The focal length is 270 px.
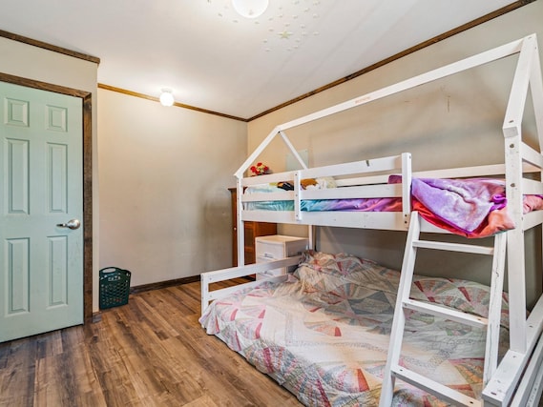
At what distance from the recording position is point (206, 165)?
380 cm

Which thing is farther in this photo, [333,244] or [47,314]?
[333,244]

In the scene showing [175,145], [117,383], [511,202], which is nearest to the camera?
[511,202]

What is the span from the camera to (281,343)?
5.28 ft

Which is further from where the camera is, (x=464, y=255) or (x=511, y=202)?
(x=464, y=255)

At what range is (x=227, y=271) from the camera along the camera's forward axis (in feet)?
7.84

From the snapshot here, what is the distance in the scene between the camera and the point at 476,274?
2.04 m

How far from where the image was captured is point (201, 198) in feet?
12.3

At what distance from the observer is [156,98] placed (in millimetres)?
3329

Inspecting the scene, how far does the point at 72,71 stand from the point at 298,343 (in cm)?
282

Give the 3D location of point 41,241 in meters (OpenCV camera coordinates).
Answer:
(-1.86, 0.31, 2.16)

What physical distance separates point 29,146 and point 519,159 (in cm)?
312

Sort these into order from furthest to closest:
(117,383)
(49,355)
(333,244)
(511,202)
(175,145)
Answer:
(175,145), (333,244), (49,355), (117,383), (511,202)

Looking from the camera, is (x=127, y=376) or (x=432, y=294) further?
(x=432, y=294)

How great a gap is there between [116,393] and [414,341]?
1722 mm

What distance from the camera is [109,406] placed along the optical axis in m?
1.39

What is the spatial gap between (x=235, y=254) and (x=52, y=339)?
7.00ft

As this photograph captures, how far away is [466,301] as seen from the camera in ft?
5.99

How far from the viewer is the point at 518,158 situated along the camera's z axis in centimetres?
114

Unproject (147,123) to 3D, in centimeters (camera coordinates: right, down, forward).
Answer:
(-151, -97, 327)

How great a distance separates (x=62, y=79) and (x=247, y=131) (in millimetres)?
2454

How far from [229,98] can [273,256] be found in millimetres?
2051

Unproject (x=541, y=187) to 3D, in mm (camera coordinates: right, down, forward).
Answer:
(1557, -93, 1590)
